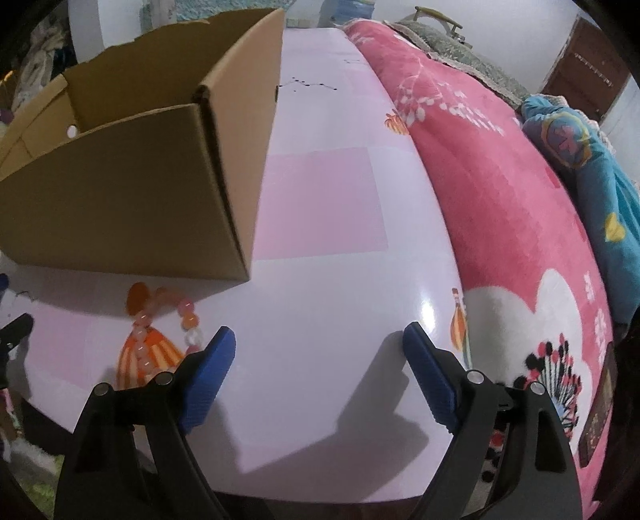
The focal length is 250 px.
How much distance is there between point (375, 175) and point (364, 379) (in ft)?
0.459

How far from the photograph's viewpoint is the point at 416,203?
0.542ft

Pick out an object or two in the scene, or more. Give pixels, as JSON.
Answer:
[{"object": "bracelet", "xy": [168, 320]}]

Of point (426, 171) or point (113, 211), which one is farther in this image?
point (426, 171)

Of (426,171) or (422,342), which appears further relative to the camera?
(426,171)

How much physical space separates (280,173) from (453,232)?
13.8cm

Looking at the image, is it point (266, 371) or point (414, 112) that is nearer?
point (266, 371)

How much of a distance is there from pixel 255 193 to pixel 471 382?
5.70 inches

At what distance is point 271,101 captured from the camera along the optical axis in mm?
168

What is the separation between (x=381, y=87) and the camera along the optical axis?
260 mm

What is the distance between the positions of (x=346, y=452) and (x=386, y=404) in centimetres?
3.4

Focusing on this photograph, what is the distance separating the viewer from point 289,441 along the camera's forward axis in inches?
4.14

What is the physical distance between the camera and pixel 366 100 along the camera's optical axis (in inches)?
8.95

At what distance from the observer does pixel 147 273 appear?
0.425 feet

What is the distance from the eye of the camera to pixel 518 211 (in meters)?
0.151

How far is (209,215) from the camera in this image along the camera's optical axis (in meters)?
0.079

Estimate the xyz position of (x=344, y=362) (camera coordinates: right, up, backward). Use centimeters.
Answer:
(1.4, -5.2, -12.2)

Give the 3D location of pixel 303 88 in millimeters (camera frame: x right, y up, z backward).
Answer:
(-17, 213, -242)
